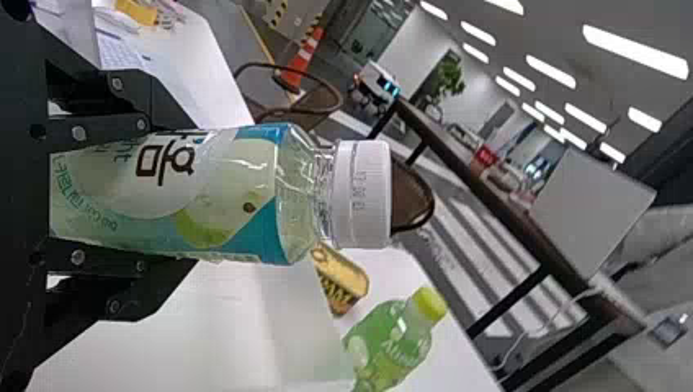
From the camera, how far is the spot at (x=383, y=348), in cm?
29.6cm
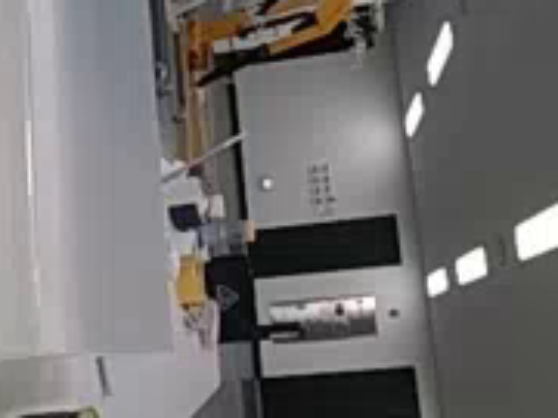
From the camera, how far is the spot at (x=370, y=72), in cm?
933.6cm
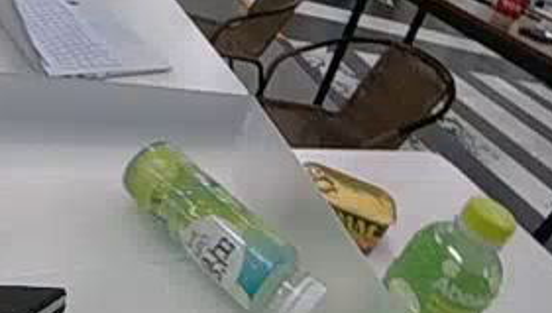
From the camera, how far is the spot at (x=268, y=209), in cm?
37.9cm
